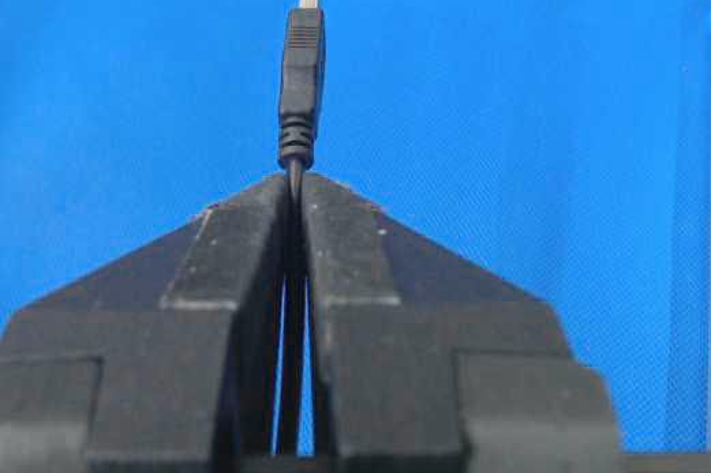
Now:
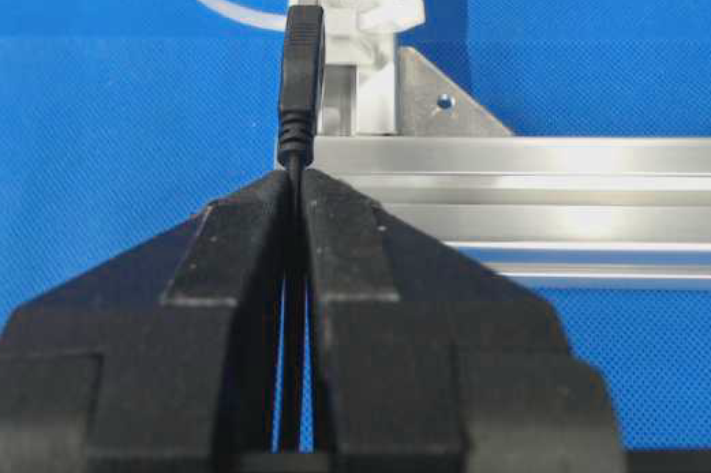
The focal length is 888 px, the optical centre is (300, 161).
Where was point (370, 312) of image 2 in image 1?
on the gripper
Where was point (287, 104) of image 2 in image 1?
moved
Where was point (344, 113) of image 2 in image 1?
out of view
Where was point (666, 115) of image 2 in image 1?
out of view
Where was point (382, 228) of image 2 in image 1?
on the gripper
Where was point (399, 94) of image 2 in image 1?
out of view
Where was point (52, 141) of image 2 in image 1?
out of view
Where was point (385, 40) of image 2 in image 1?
out of view
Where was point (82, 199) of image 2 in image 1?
out of view
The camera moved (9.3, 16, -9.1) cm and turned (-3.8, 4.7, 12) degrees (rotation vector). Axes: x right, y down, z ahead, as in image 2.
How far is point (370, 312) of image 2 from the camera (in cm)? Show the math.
Same point in image 1: it moves with the camera, so can't triangulate
Estimated depth ~ 8.1 cm
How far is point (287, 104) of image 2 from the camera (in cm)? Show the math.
Same point in image 1: it moved, so can't triangulate
Estimated depth ~ 16.4 cm
